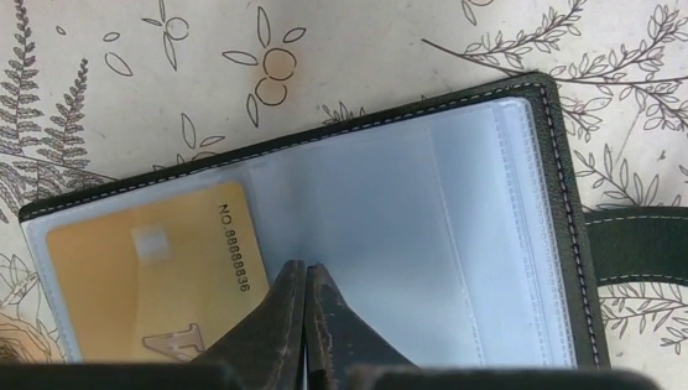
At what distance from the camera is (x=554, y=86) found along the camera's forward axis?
0.490 feet

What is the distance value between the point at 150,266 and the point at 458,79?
0.331ft

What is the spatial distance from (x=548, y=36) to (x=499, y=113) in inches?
1.03

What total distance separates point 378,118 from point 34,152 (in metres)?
0.105

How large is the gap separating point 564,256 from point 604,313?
1.00 inches

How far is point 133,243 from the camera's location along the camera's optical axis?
0.485ft

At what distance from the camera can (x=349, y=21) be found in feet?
0.492

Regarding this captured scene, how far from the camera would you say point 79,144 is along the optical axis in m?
0.157

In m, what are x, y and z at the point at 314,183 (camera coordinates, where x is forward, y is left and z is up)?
(0.148, 0.008, 0.003)

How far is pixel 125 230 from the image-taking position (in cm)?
14.8

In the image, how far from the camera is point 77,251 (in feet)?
0.494

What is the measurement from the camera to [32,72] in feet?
0.510

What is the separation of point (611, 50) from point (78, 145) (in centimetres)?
15.4

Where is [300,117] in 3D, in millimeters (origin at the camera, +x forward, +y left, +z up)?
(154, 13, 22)

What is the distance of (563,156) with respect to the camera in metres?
0.147

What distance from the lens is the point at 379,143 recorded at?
14.6 cm

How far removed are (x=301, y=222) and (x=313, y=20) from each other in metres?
0.056

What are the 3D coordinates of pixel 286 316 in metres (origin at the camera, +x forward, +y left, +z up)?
(0.100, 0.011, -0.023)
